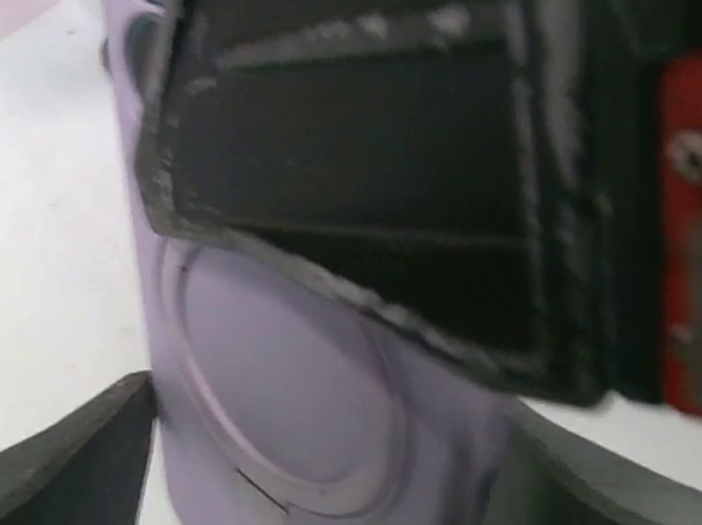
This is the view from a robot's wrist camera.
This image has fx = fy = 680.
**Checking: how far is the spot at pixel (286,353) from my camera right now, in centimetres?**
The camera is 10.6 cm from the spot at pixel (286,353).

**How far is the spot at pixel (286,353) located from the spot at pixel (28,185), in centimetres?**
~43.7 cm

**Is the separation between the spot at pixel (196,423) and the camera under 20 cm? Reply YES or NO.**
YES.

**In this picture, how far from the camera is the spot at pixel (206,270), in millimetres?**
Approximately 113 mm.

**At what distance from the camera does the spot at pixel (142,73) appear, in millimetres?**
Maybe 104 mm.

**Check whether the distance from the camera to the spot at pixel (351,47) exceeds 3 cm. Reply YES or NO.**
YES.

